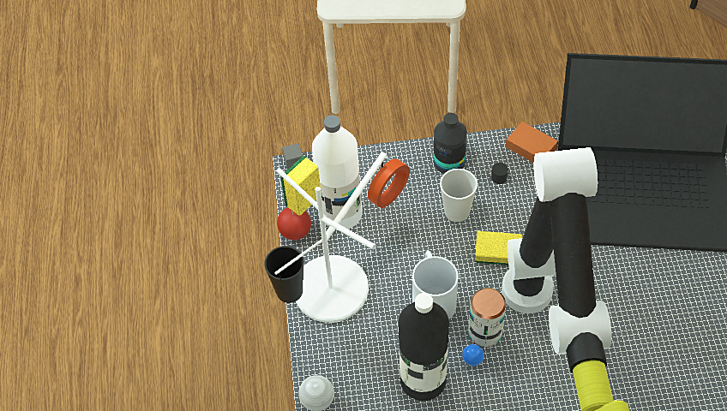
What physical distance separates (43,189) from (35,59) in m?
0.561

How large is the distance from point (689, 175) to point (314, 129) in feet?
5.069

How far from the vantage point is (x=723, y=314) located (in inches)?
85.60

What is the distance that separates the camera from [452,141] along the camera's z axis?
7.534ft

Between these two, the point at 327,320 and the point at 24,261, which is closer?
the point at 327,320

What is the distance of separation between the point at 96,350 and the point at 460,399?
1.465 meters

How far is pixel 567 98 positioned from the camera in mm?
2340

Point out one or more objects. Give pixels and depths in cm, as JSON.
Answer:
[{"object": "bottle", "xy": [449, 144], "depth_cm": 229.8}]

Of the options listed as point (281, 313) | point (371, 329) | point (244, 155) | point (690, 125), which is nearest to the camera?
point (371, 329)

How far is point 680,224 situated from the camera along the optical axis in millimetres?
2278

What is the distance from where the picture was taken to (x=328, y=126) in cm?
207.8

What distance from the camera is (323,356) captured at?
215.9cm

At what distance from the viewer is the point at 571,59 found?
7.545ft

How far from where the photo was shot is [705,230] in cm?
226.8

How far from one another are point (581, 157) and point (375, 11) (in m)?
1.682

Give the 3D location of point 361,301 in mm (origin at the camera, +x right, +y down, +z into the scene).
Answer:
(-4, 191, 2207)

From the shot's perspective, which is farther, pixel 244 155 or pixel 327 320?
pixel 244 155

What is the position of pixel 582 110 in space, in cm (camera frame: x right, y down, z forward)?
(46.2, -20.2, 235.0)
